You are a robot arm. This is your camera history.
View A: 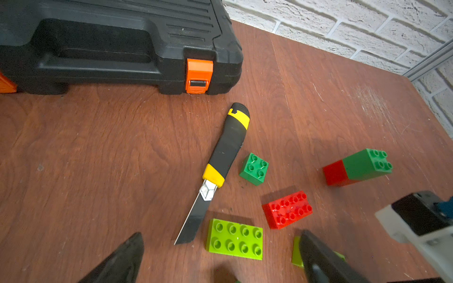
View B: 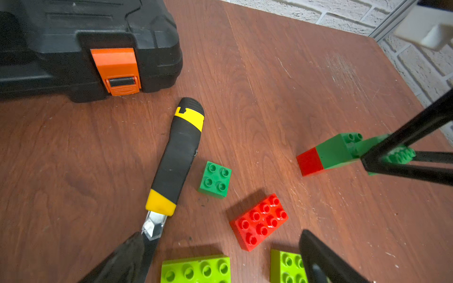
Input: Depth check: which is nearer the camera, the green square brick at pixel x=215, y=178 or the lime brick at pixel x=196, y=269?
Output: lime brick
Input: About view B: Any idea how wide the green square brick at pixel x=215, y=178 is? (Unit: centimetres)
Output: 3.0
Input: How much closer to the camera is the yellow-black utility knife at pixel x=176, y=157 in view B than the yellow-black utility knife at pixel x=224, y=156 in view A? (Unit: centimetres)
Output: 4.3
